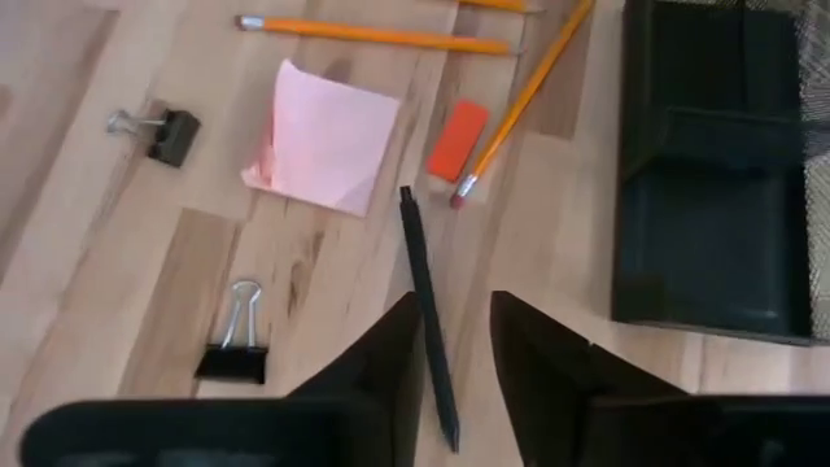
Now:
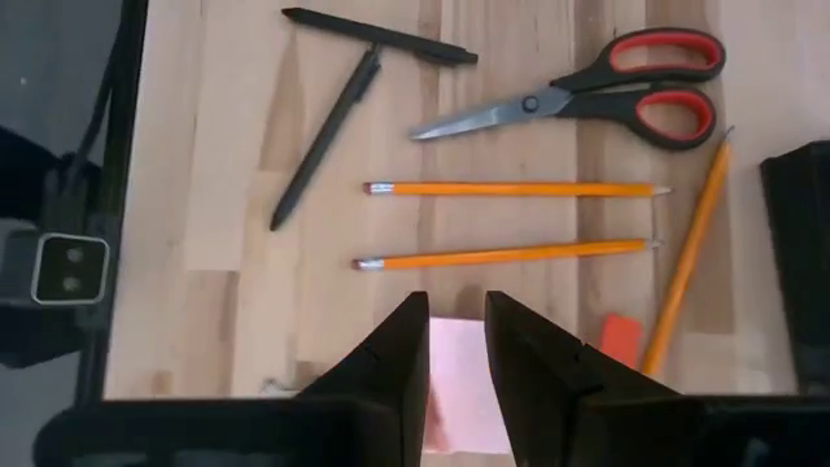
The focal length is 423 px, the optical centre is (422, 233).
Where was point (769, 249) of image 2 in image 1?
[617, 74]
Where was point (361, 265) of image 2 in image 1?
[243, 21]
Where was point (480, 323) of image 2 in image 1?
[342, 86]
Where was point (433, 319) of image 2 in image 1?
[297, 71]
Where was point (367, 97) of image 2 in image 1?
out of view
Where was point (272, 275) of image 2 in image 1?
[154, 18]
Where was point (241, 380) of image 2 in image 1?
[91, 107]
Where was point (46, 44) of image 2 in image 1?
out of view
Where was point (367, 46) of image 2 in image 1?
out of view
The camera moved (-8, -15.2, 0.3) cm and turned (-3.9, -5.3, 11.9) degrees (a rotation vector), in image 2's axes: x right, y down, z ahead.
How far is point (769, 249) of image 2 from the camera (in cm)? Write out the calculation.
Match in image 1: (617, 74)
Lens distortion: small
Corrected for the turn = (617, 74) rotated by (3.9, 5.3, -11.9) degrees = (630, -12)
Shift in y = -12 - 249 = -261 px
Pixels from centre = -12 - 233 = -245 px
Depth = (focal length * move down - pixels from centre * move ahead) / shift = (423 * (-15.2) - (-245) * 0.3) / (-261) = (-6429.6 - (-73.5)) / (-261) = -6356.1 / (-261) = 24.4 cm
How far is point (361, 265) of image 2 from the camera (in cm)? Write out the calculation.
Match in image 1: (243, 21)
Lens distortion: small
Corrected for the turn = (243, 21) rotated by (3.9, 5.3, -11.9) degrees = (240, 31)
Shift in y = 31 - 265 = -234 px
Pixels from centre = 31 - 233 = -202 px
Depth = (focal length * move down - pixels from centre * move ahead) / shift = (423 * (-15.2) - (-202) * 0.3) / (-234) = (-6429.6 - (-60.6)) / (-234) = -6369 / (-234) = 27.2 cm
